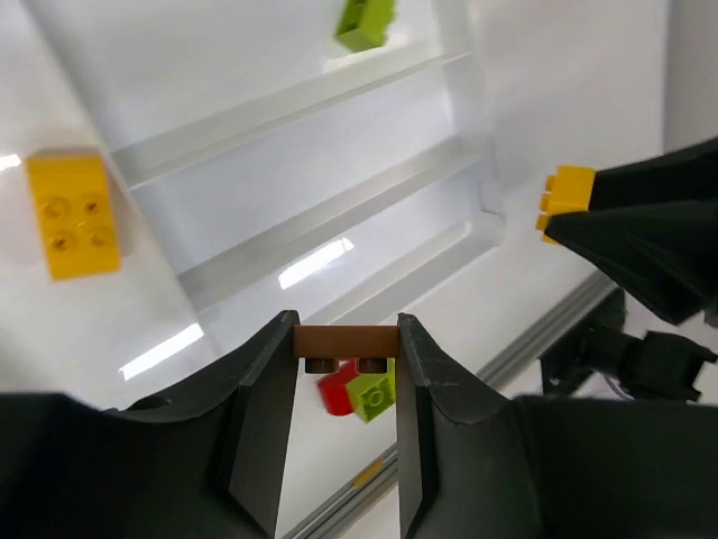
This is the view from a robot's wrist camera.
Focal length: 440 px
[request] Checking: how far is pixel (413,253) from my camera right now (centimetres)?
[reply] Roughly 39.0 centimetres
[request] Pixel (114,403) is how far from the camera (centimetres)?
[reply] Roughly 28.0 centimetres
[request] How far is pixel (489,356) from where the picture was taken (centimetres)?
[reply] Roughly 50.4 centimetres
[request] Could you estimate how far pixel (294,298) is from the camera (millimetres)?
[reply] Roughly 333 millimetres
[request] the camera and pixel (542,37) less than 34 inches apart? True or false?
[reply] True
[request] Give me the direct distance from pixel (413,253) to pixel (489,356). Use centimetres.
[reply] Roughly 19.0 centimetres
